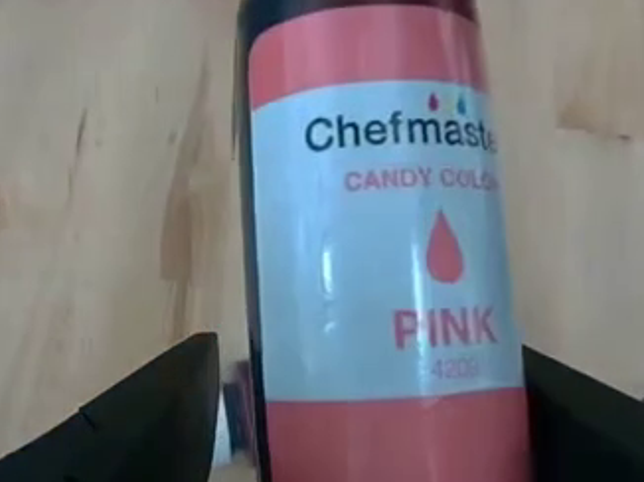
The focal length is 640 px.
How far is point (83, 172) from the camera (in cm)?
21.6
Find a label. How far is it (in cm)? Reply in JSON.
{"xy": [402, 257], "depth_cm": 7.1}
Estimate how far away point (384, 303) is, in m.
0.071
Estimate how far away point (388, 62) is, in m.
0.074
